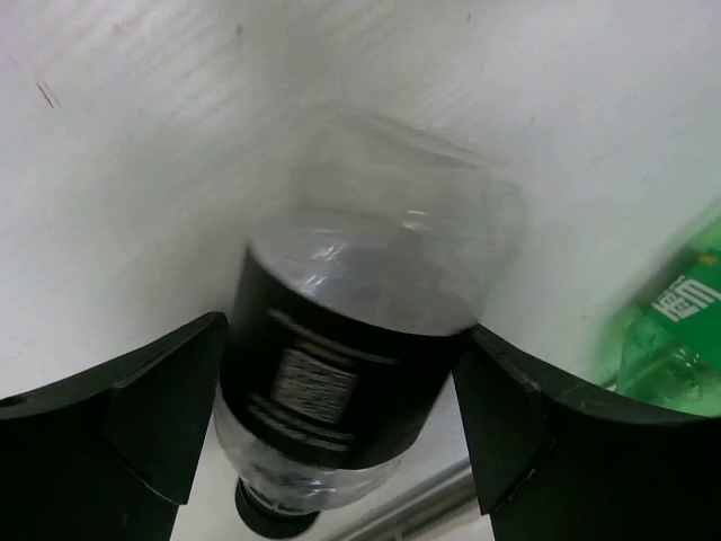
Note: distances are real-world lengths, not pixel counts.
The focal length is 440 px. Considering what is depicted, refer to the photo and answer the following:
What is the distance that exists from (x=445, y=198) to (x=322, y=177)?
39 millimetres

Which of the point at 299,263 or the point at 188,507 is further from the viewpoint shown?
the point at 188,507

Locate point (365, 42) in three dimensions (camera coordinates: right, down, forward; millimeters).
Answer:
(4, -62, 117)

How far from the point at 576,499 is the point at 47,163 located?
0.144 m

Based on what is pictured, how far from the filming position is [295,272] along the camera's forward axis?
112 mm

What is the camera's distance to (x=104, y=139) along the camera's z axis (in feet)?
0.390

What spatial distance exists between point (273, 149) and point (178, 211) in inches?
1.33

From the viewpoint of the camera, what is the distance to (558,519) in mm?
75

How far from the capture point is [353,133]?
0.127 m

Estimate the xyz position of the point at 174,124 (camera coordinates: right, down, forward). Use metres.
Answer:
(-0.048, -0.041, 0.120)

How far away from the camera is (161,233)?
0.435ft

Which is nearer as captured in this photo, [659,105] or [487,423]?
[487,423]

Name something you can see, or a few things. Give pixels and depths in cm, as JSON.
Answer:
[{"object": "black label", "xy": [377, 383], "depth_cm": 11.1}]

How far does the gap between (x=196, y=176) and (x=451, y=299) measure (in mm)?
87

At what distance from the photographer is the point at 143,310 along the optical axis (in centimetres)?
14.3

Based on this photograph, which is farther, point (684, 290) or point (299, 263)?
point (684, 290)

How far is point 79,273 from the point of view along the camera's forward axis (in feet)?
0.441

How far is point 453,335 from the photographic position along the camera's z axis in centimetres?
12.7
